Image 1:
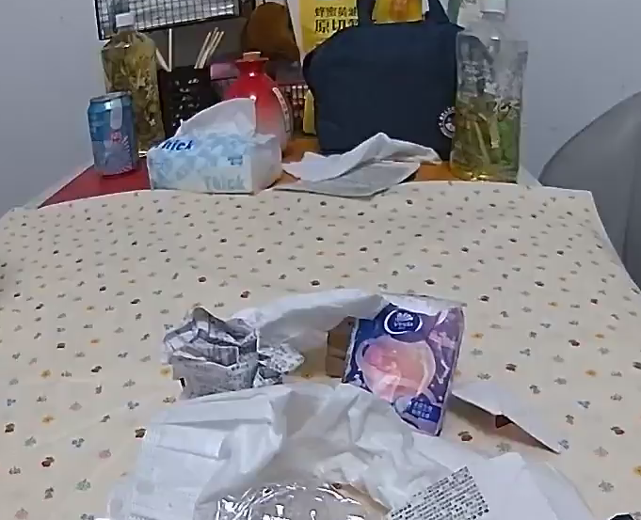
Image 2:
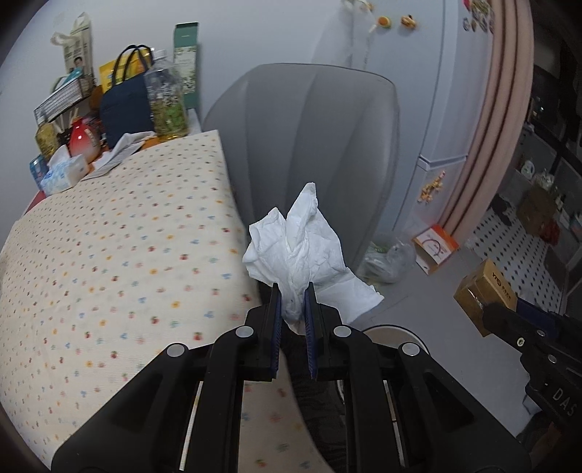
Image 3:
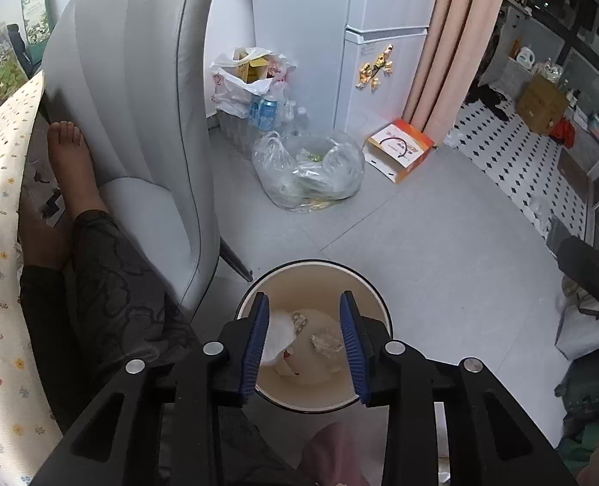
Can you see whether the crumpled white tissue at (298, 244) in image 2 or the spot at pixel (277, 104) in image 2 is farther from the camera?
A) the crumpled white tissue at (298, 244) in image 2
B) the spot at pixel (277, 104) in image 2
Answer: B) the spot at pixel (277, 104) in image 2
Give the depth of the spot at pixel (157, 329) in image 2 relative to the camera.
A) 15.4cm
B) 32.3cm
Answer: A) 15.4cm
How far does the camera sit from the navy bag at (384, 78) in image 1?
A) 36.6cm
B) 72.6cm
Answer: B) 72.6cm
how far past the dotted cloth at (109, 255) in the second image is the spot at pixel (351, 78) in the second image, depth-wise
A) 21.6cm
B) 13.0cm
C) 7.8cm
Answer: B) 13.0cm
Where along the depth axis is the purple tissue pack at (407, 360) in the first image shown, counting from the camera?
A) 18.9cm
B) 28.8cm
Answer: B) 28.8cm
